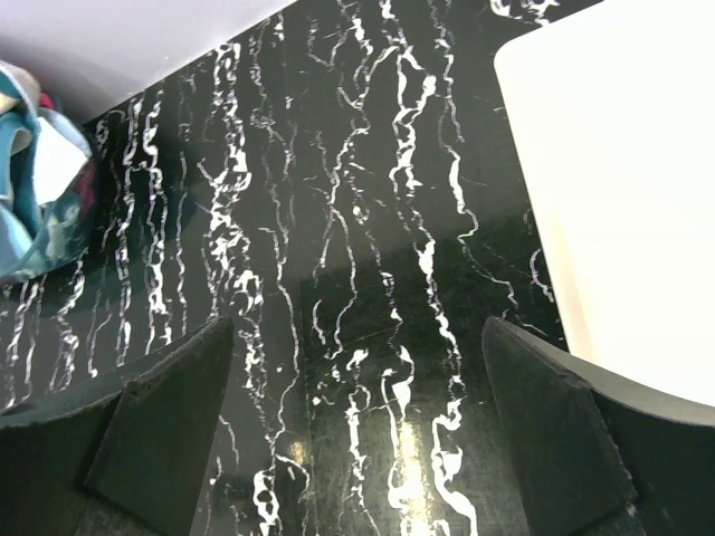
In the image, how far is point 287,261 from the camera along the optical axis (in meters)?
0.42

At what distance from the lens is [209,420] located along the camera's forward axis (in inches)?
5.00

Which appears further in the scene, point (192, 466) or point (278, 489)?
point (278, 489)

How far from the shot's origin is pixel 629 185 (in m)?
0.27

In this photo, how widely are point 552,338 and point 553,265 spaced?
0.195 feet

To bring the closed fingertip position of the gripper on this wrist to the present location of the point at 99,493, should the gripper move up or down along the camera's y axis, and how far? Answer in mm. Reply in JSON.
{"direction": "down", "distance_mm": 19}

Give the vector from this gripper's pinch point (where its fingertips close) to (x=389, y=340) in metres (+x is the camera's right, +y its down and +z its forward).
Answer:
(0.024, 0.036, 0.212)

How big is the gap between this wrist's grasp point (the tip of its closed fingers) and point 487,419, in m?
0.21

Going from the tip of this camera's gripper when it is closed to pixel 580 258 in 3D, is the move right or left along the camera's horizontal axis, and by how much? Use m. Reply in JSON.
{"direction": "right", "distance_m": 0.142}

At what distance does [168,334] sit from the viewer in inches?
18.84

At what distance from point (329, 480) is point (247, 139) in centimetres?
36.0

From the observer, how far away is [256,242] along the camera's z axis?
448mm

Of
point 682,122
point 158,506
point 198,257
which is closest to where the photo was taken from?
point 158,506

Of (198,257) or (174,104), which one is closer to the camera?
(198,257)

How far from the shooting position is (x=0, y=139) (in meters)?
0.48

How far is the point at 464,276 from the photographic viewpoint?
34.4 centimetres

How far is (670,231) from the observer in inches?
10.30

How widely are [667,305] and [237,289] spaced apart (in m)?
0.36

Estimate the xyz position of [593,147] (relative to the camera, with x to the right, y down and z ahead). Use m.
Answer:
(0.149, -0.080, 0.278)

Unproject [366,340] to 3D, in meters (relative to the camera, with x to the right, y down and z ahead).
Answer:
(0.004, 0.057, 0.370)

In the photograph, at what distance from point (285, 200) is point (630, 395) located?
39.6 cm

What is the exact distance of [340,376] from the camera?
0.37m

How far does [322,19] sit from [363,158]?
7.36 inches

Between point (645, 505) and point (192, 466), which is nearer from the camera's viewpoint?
point (645, 505)

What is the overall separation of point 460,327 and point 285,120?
0.29 m

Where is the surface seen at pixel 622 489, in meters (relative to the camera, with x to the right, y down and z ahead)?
(0.043, 0.036, 0.071)

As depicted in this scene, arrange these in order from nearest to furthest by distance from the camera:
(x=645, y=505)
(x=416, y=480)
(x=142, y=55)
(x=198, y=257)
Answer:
(x=645, y=505) → (x=416, y=480) → (x=198, y=257) → (x=142, y=55)
